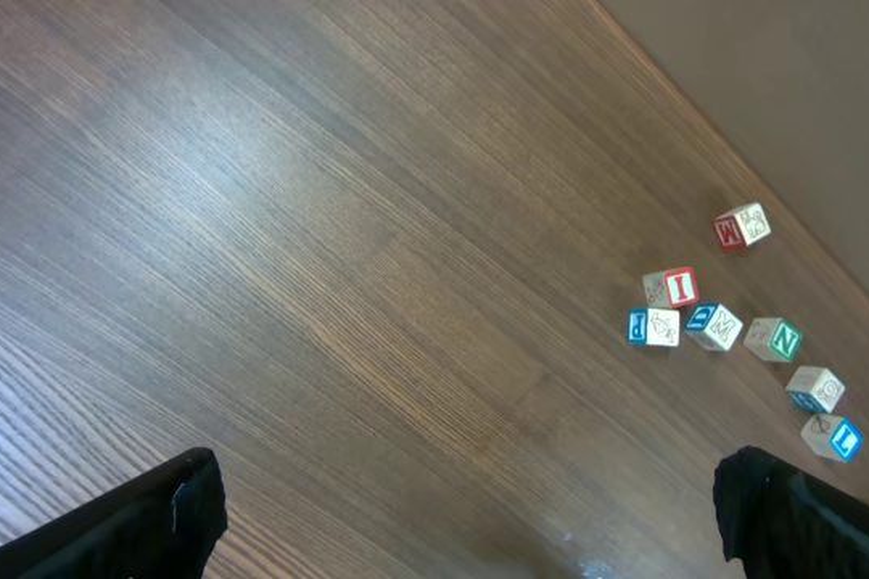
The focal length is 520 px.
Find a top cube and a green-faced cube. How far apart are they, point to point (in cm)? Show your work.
Top cube: pixel (741, 225), depth: about 45.9 cm
Green-faced cube: pixel (773, 340), depth: about 46.0 cm
Offset across the image: about 10.5 cm
Depth offset = 46.0 - 45.9 = 0.1 cm
Total distance = sqrt(offset across the image^2 + depth offset^2) = sqrt(10.5^2 + 0.1^2) = 10.5 cm
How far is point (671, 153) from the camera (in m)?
0.483
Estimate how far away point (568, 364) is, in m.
0.439
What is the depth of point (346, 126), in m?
0.405
